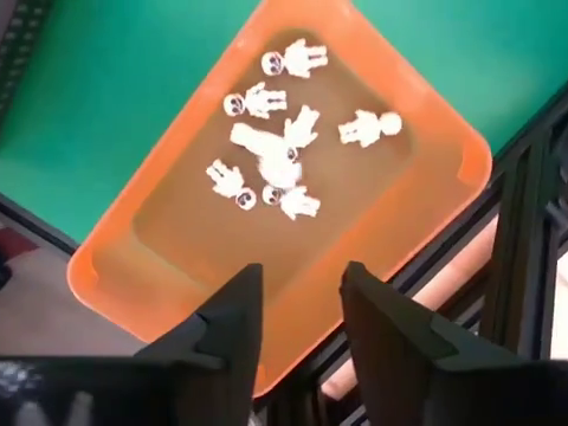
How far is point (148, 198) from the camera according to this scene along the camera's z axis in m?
0.239

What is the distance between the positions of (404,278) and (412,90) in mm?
123

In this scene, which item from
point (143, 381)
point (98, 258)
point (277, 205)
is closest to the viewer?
point (143, 381)

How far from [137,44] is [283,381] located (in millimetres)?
236

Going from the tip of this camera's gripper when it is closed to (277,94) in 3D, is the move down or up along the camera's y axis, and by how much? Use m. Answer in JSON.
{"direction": "up", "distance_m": 0.087}

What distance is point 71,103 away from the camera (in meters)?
0.220

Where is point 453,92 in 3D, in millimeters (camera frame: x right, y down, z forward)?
(98, -70, 228)

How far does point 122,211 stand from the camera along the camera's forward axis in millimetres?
200

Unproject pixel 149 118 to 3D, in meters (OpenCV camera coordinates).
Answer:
(-0.080, -0.056, 0.225)

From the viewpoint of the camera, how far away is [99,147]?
0.228 meters

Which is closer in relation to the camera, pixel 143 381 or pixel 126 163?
pixel 143 381

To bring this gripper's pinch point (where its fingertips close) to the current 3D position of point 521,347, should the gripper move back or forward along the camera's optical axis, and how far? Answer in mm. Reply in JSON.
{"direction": "forward", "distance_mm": 47}

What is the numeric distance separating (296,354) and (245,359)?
14.7 cm

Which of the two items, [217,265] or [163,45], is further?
[217,265]

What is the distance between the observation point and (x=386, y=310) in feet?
0.247

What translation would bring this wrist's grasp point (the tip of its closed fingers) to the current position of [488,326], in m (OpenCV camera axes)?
(0.084, 0.030, 0.061)

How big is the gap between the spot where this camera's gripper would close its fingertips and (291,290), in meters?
0.154

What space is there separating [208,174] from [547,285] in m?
0.183

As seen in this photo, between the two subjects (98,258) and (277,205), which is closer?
(98,258)

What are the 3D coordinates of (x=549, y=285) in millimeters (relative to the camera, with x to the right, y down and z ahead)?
(119, 33, 177)

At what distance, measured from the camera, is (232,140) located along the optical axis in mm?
227

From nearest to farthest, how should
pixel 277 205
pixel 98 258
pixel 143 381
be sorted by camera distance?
pixel 143 381, pixel 98 258, pixel 277 205

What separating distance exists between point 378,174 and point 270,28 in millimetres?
106

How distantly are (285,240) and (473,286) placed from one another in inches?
5.24

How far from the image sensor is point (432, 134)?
8.53 inches

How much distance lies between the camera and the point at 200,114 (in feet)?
0.683

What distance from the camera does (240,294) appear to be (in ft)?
0.272
